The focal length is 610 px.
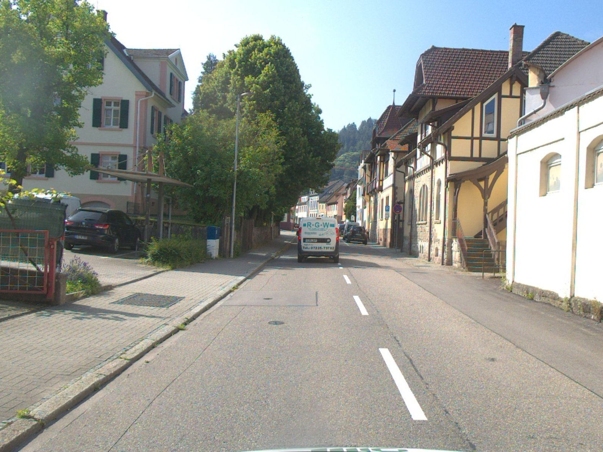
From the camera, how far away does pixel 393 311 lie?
443 inches

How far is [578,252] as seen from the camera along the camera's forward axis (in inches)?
460

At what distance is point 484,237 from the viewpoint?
25.5m

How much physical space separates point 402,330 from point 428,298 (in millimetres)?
4717

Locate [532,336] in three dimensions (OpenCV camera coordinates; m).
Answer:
(3.42, 1.56, 8.88)

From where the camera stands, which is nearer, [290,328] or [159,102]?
[290,328]

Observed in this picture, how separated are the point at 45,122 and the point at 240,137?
999 centimetres

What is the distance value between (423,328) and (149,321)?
13.6 feet

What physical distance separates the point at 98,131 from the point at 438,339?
111 ft

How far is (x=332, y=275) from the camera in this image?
19.2m

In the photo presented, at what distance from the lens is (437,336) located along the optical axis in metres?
8.62

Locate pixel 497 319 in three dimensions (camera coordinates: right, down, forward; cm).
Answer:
(349, 158, 1070)

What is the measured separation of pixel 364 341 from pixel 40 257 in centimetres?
560

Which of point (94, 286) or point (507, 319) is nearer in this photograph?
point (507, 319)

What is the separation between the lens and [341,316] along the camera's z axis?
1042cm

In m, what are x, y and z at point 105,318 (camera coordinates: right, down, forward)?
(-2.87, 1.30, 9.07)

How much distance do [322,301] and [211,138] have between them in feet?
50.5

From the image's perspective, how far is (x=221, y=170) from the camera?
24.4 metres

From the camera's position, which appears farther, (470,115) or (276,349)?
(470,115)

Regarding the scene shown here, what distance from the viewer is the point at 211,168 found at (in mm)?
24569

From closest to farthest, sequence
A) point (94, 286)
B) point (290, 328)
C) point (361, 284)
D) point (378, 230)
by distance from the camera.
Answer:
point (290, 328)
point (94, 286)
point (361, 284)
point (378, 230)

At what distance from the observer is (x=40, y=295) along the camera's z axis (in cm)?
1027

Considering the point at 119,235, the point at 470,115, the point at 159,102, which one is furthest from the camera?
the point at 159,102
